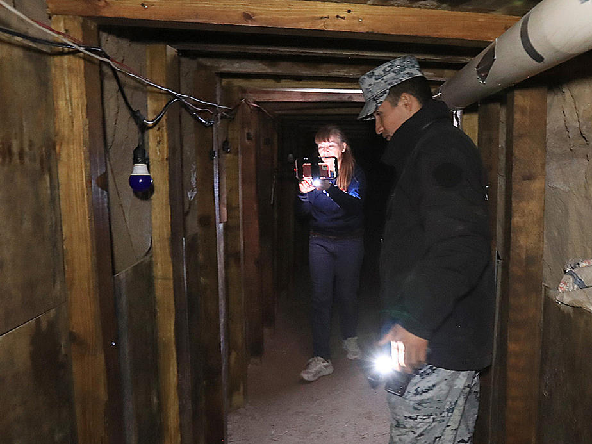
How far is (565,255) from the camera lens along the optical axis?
1915mm

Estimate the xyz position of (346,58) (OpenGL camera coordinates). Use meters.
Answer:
(0.31, 0.93, -3.07)

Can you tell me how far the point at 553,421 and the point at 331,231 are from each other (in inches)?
121

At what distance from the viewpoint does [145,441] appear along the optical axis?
2.65 meters

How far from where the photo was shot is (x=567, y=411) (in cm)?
162

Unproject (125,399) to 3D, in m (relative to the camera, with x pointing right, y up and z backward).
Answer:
(-0.67, -0.74, -2.41)

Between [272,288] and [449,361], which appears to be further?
[272,288]

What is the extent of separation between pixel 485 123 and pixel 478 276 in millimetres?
1031

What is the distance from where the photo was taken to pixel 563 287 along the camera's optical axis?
5.32 feet

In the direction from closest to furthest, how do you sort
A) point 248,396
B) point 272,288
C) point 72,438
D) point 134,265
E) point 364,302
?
point 72,438 → point 134,265 → point 248,396 → point 272,288 → point 364,302

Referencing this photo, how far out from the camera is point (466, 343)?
205 centimetres

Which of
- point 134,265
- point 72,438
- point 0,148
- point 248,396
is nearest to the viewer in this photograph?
point 0,148

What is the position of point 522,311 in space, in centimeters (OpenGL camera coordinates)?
(91, -36, -202)

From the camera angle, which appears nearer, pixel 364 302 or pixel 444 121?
pixel 444 121

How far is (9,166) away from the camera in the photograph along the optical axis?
165 centimetres

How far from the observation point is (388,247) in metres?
2.19

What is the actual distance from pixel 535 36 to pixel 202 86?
2.39 m

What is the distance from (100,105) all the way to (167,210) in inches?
30.5

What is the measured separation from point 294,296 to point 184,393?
451cm

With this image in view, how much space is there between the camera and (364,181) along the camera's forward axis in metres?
4.98

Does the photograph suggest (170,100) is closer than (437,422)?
No

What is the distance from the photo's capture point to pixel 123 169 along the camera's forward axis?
2418 millimetres

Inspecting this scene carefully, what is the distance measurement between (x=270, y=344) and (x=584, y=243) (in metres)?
4.21
